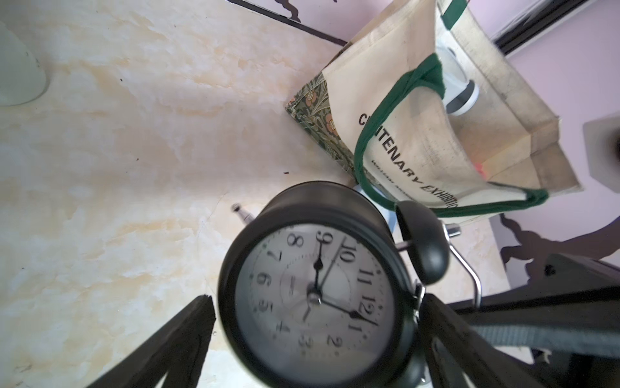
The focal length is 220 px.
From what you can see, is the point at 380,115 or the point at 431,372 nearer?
the point at 431,372

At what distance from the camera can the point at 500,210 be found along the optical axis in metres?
0.227

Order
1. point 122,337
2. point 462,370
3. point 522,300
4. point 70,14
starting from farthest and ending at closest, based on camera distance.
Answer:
point 70,14
point 122,337
point 522,300
point 462,370

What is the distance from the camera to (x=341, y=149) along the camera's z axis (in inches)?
13.18

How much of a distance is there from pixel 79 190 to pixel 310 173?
0.270m

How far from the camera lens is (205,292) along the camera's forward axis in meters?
0.245

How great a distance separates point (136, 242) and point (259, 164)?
6.48 inches

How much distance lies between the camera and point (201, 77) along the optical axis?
31.2 cm

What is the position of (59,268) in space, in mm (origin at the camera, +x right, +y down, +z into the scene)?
(-231, 71, 198)

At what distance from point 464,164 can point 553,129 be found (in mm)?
220

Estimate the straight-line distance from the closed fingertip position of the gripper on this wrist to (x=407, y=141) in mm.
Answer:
178

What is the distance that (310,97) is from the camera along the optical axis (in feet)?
1.058

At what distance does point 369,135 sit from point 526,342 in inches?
7.46

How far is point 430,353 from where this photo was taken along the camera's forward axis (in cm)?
8.1

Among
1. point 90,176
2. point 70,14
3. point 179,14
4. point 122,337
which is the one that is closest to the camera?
point 122,337

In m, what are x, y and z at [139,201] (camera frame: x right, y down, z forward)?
(-0.191, 0.017, 0.238)

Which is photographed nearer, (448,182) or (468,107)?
(448,182)

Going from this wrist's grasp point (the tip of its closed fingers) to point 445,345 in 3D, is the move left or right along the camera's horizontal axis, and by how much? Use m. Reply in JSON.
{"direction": "right", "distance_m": 0.044}

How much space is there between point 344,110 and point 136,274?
28.8 cm

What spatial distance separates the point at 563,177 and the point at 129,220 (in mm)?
477

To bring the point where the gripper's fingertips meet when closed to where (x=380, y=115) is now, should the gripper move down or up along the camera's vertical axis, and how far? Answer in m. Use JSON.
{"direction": "up", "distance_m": 0.116}

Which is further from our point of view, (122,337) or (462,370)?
(122,337)

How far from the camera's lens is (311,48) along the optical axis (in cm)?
44.0

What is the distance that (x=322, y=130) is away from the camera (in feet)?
1.095

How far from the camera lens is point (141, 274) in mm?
223

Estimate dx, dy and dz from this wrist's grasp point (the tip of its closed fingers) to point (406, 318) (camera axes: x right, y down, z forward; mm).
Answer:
(37, 0, -8)

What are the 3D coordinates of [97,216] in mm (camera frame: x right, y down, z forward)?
(-218, 29, 219)
